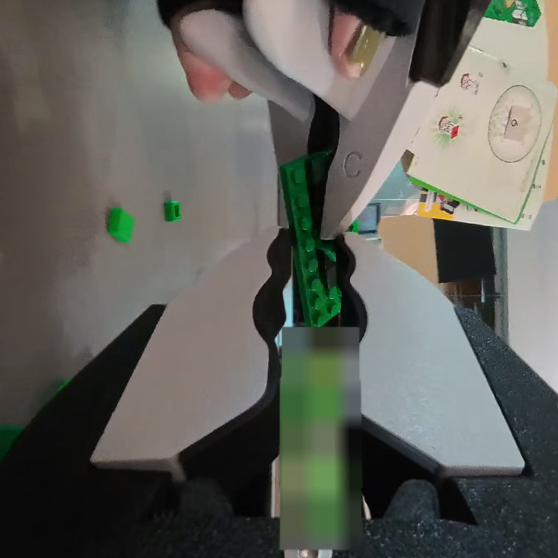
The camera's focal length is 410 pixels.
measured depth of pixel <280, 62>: 9.9 centimeters
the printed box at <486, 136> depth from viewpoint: 44.1 centimeters
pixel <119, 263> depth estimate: 13.1 centimeters
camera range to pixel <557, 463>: 6.1 centimeters
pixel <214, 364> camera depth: 8.1 centimeters
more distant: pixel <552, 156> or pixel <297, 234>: pixel <552, 156>
